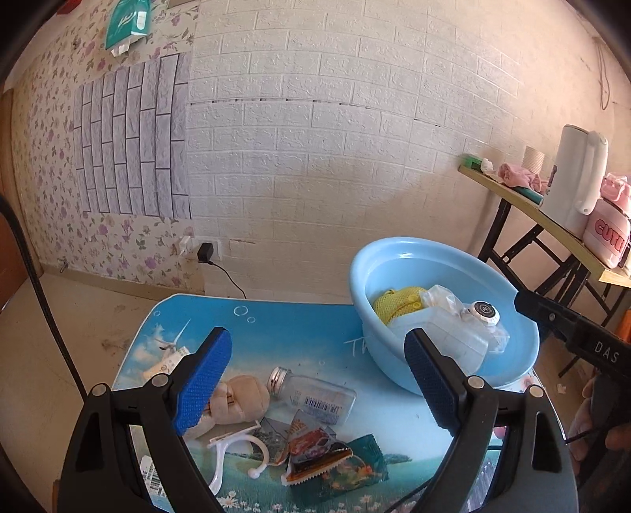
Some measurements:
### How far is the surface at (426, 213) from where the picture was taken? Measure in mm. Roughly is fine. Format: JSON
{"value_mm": 755}

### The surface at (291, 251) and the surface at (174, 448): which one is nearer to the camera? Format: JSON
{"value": "surface at (174, 448)"}

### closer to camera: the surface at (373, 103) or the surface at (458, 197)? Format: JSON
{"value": "surface at (373, 103)"}

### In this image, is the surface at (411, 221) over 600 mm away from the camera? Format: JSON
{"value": true}

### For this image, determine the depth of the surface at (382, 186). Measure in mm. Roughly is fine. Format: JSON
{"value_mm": 708}

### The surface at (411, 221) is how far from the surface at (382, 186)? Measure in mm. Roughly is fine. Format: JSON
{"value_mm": 166}

